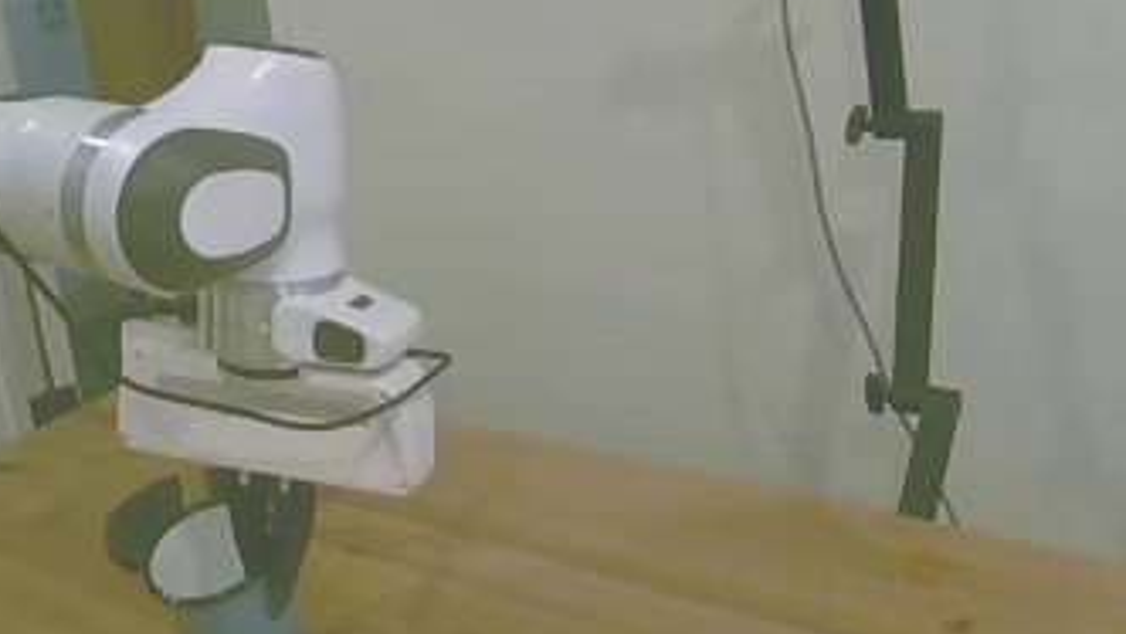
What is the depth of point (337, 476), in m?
0.78
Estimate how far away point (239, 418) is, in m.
0.80
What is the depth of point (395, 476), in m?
0.76
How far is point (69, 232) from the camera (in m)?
0.69
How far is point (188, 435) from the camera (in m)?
0.81
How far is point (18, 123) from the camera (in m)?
0.73
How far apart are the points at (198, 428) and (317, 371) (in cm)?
9.9
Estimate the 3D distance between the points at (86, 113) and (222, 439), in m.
0.22
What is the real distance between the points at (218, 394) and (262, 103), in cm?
19.0
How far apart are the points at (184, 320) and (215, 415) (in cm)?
6.1
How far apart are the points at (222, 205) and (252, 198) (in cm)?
1.9
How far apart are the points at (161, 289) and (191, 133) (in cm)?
8.1
